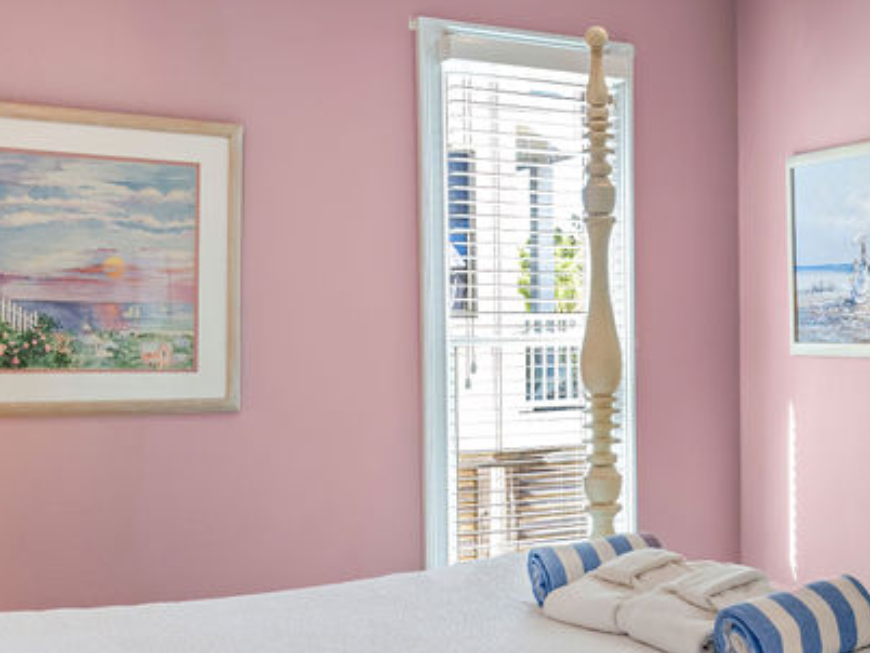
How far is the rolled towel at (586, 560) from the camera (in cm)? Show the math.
Edge pixels: (533, 599), (655, 537)
Physical size ≈ 31.0 cm
Size in pixels = sqrt((655 - 533)^2 + (599 - 537)^2) = 137 px
Focal length ≈ 1050 px
Distance = focal length * physical size / size in pixels = 1050 * 31.0 / 137 = 237.6 cm
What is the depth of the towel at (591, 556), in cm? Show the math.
Edge pixels: (532, 596), (652, 535)
Physical size ≈ 30.7 cm
Size in pixels = sqrt((652 - 532)^2 + (596 - 535)^2) = 135 px
Distance = focal length * physical size / size in pixels = 1050 * 30.7 / 135 = 238.8 cm
